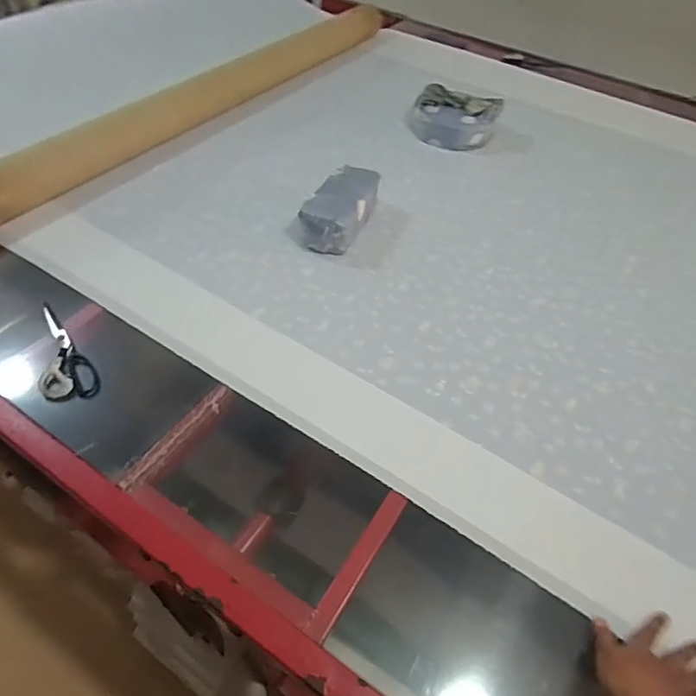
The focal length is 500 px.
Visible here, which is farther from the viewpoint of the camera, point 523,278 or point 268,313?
point 523,278

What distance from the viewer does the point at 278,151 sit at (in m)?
1.322

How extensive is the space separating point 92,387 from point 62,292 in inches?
18.78

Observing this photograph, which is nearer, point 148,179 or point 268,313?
point 268,313

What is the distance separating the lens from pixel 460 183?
1323 mm

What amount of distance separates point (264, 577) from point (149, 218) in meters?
0.804

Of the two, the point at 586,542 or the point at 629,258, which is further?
the point at 629,258

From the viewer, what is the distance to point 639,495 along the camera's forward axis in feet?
2.542

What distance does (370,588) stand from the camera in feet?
3.917

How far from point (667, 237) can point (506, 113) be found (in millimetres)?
677

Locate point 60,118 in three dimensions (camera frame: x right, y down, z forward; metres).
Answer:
(-0.927, -0.740, 1.616)

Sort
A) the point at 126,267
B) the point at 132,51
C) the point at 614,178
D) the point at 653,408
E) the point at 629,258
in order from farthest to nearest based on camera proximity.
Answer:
the point at 132,51 → the point at 614,178 → the point at 629,258 → the point at 126,267 → the point at 653,408

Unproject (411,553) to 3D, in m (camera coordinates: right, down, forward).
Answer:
(0.152, 0.492, 1.197)

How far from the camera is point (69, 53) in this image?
1604mm

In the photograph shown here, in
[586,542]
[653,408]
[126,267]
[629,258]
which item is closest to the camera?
[586,542]

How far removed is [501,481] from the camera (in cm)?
76.0

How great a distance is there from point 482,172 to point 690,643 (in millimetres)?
1126

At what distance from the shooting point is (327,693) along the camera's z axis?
1.849 feet

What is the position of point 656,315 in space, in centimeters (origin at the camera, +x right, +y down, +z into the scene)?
(64.1, -6.7, 103.9)

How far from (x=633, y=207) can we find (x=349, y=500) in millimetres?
1053

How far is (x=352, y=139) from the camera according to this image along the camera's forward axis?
1401 mm

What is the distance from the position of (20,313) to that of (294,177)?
28.32 inches

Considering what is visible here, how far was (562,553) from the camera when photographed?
695mm
